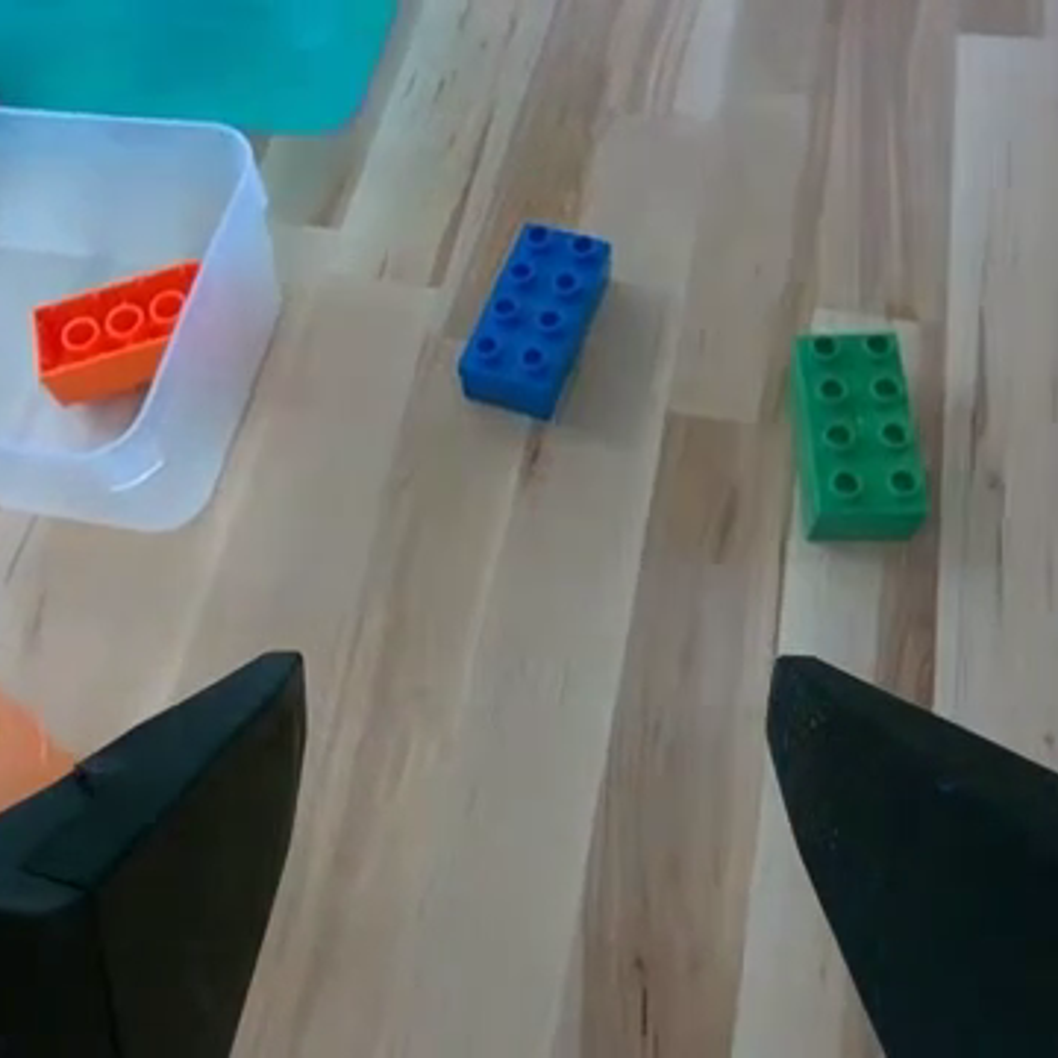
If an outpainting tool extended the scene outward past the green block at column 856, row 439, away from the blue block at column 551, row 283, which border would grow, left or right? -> right
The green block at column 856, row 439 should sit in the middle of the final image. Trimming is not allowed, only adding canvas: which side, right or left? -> right
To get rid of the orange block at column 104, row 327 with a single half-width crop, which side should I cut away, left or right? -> left
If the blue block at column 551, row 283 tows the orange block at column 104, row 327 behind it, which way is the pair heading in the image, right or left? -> right
